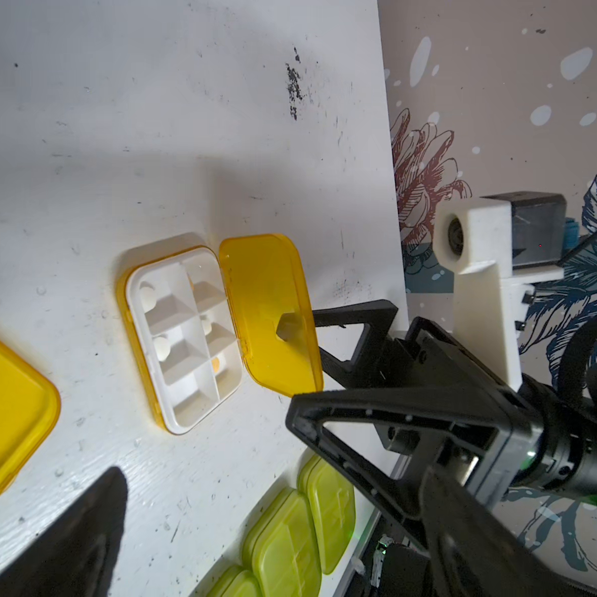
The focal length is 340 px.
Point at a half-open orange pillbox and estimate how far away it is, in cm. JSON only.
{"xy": [181, 331], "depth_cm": 21.9}
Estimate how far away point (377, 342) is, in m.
0.232
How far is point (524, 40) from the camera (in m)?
0.471
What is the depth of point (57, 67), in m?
0.166
